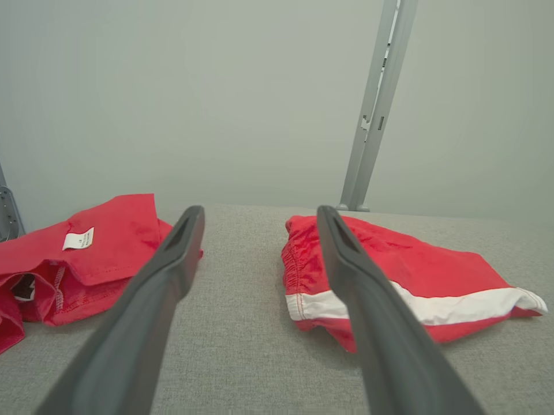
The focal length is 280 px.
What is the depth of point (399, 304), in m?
0.07
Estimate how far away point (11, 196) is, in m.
0.79
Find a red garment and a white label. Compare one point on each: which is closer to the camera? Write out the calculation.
Red garment: pixel (79, 281), depth ≈ 25.7 cm
White label: pixel (79, 241), depth ≈ 29.8 cm
Comparison: 25.7 < 29.8
Answer: red garment
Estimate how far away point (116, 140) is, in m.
0.74
